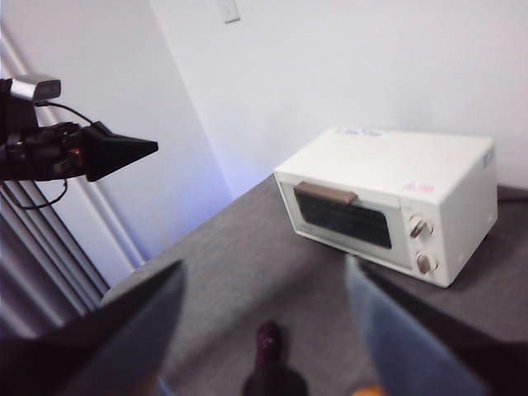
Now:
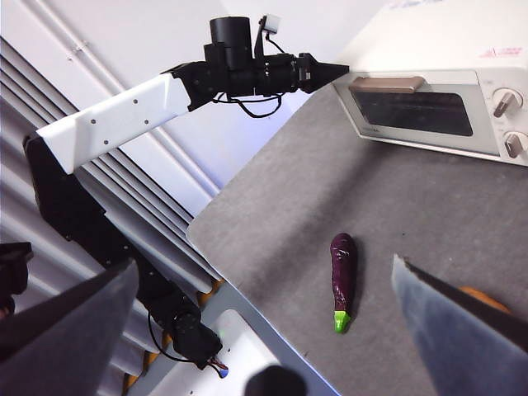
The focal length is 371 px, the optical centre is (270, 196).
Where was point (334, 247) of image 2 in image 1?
[261, 333]
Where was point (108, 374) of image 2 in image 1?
on the gripper
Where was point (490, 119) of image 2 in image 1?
[406, 238]
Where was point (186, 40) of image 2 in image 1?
[146, 111]
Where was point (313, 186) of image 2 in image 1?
[246, 271]
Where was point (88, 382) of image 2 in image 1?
on the gripper
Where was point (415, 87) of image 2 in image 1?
[349, 201]
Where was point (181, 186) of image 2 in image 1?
[103, 249]
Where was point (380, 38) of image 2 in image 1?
[325, 153]
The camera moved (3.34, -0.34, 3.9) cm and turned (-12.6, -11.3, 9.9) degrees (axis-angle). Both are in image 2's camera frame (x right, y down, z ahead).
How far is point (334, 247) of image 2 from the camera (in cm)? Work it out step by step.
Same point in image 1: (261, 333)
Lens distortion: small
With the camera's turn undone = (261, 333) rotated by (12.6, 11.3, -9.9) degrees = (349, 241)
Disparity in x = 349 − 334 = 15 px
Pixels from centre = 349 − 270 = 79 px
Depth = (focal length × move right − pixels from centre × move ahead) ÷ disparity = (371 × 3.34 − 79 × 3.9) ÷ 15 = (1239.14 − 308.1) ÷ 15 = 931.04 ÷ 15 = 62.1 cm
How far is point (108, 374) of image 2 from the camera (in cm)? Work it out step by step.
Same point in image 1: it moves with the camera, so can't triangulate
Estimated depth ≈ 7.7 cm
